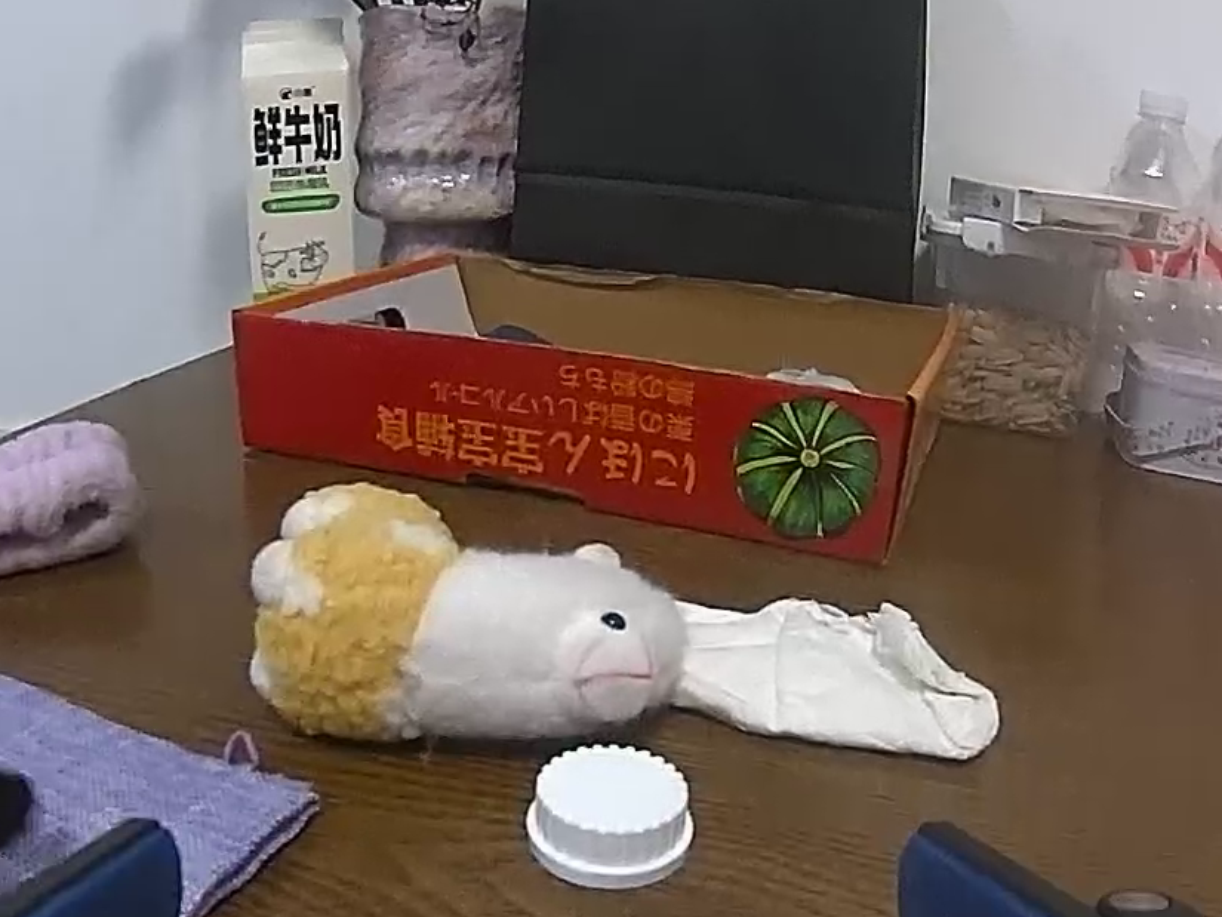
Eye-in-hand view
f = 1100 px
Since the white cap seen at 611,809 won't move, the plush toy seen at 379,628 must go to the right in the image to meet it.
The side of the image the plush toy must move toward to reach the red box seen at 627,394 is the right.
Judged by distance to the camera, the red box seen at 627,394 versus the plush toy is farther.
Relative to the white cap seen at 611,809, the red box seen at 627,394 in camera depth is farther.
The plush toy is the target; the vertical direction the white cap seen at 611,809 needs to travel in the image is up.
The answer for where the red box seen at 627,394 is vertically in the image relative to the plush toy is up.
